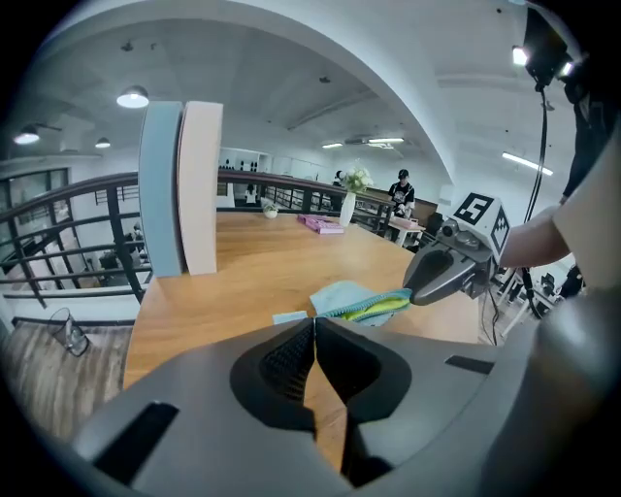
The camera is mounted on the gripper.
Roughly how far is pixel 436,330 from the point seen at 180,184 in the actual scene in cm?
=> The distance is about 54.7 centimeters.
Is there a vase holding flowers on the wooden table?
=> Yes, there is.
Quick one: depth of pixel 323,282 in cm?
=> About 33.0 centimeters.
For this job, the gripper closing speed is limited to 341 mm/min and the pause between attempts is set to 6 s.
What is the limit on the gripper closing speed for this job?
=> 341 mm/min
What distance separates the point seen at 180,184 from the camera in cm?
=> Looks like 18.1 centimeters.
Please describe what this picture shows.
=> A fisheye view past dark gripper jaws shows a wooden table with folded cloth, two upright book-like objects and a white vase of flowers, while a second gripper bearing a black-and-white marker reaches in from the right of a large indoor space with railings.
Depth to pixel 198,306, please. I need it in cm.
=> About 19.6 centimeters from the camera.
